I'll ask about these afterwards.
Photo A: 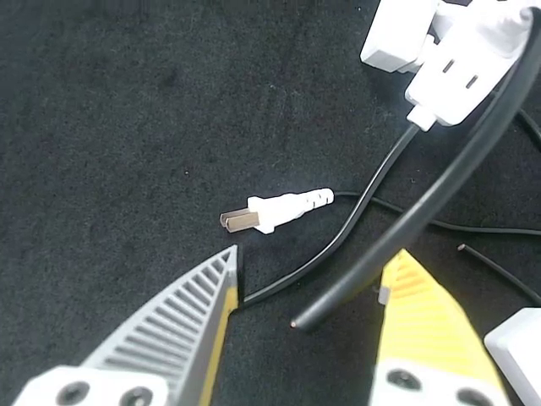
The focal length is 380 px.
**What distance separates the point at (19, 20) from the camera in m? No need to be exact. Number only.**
0.20

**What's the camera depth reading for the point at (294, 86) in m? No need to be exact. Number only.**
0.20

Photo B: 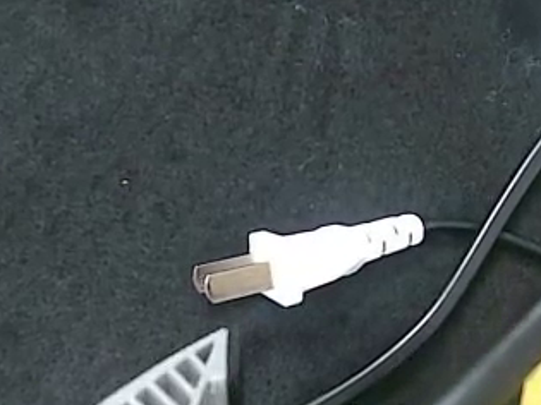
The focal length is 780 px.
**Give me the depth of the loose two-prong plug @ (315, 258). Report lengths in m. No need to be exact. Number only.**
0.17

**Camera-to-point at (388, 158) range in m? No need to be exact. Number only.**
0.19

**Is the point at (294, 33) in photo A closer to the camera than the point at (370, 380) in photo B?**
No

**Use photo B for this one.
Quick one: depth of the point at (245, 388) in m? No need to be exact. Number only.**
0.18

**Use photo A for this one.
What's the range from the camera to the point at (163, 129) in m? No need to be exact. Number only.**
0.19

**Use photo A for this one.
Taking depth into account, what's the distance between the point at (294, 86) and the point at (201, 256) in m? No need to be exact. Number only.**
0.10

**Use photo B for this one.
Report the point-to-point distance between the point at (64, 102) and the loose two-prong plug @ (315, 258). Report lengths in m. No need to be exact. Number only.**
0.07

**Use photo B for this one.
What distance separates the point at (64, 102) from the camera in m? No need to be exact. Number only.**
0.19

